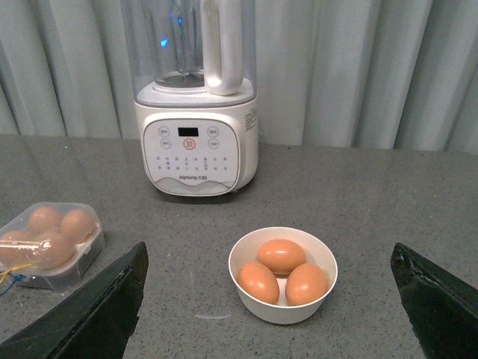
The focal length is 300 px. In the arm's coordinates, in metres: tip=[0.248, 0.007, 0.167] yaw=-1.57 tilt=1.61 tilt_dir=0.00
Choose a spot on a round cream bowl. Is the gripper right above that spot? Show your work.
Round cream bowl: pixel (283, 300)
Going straight down, the gripper lands: below the image
Offset right in the image ~ 0.036 m
Offset up in the image ~ 0.153 m
Image right, in the arm's axes = (cos(yaw), sin(yaw)) = (cos(-1.57), sin(-1.57)) = (0.001, -1.000)
Image up, in the arm's axes = (-sin(yaw), cos(yaw)) = (1.000, 0.001)
Move = offset right * image right + offset up * image up = 0.036 * (0.001, -1.000) + 0.153 * (1.000, 0.001) = (0.153, -0.036) m
Target = tip + move = (0.248, 0.007) + (0.153, -0.036) = (0.401, -0.029) m
Distance to move = sqrt(0.153**2 + (-0.036)**2) = 0.157 m
Lined up (within 0.02 m)? 0.157 >= 0.02, so no
